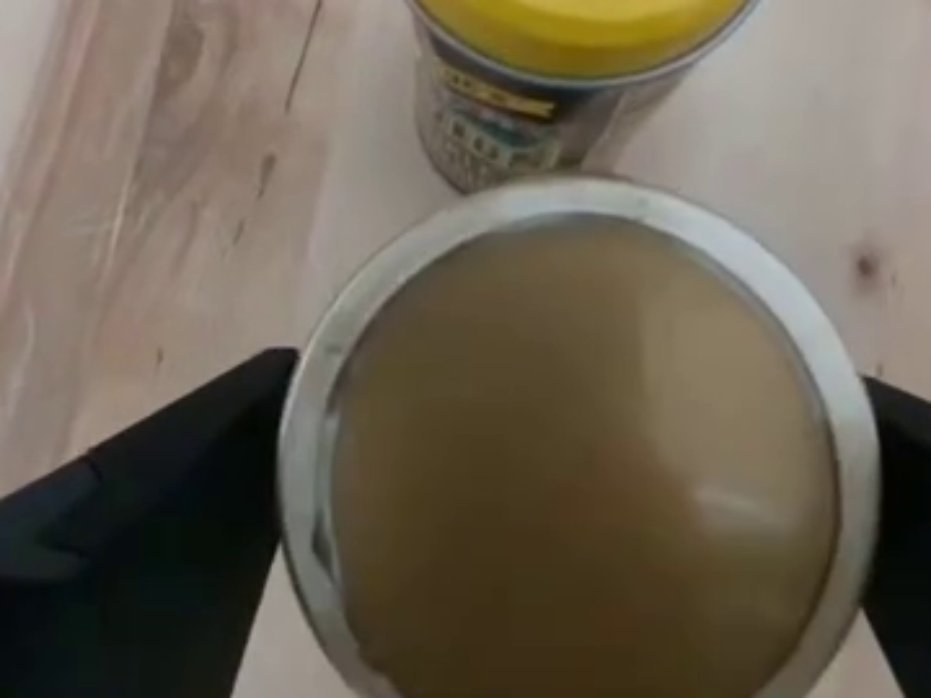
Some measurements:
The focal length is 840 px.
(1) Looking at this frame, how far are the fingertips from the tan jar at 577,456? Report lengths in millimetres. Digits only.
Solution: 32
